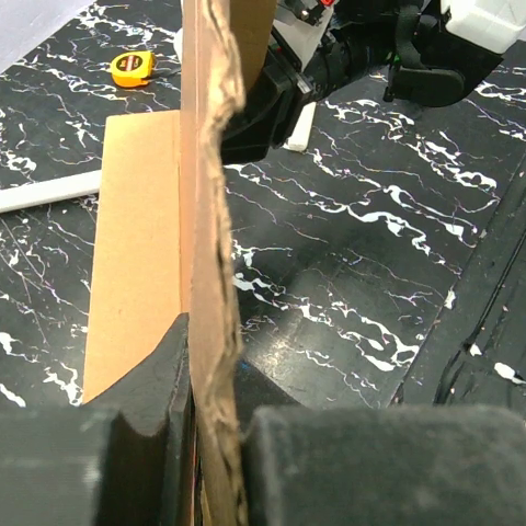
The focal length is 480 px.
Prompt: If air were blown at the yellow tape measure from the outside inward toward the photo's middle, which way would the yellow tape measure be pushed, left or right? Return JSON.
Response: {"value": "right"}

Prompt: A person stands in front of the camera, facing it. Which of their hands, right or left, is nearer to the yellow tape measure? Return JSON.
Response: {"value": "right"}

